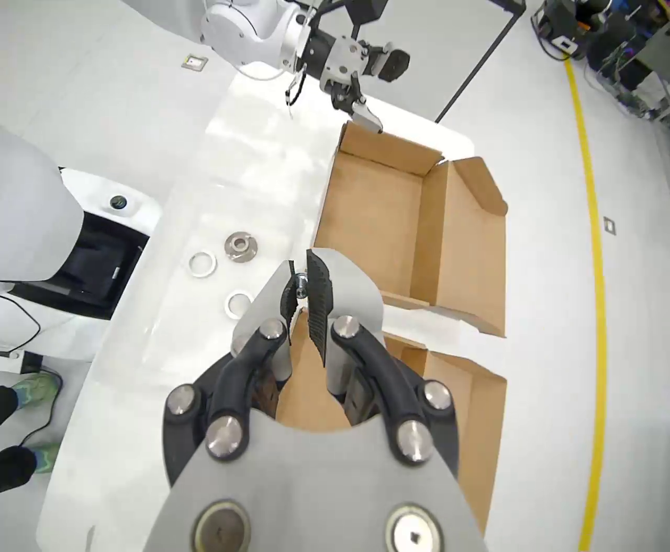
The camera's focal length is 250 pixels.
> Estimate the distance between the camera and the surface at (96, 436). Answer in cm. A rough figure will do.
About 35 cm from the camera.
> Estimate the distance between the camera and the surface at (558, 422). Answer in cm. A rough figure will do.
About 123 cm from the camera.
> Estimate the distance between the camera and the surface at (415, 481). Answer in cm. A rough figure will do.
About 5 cm from the camera.
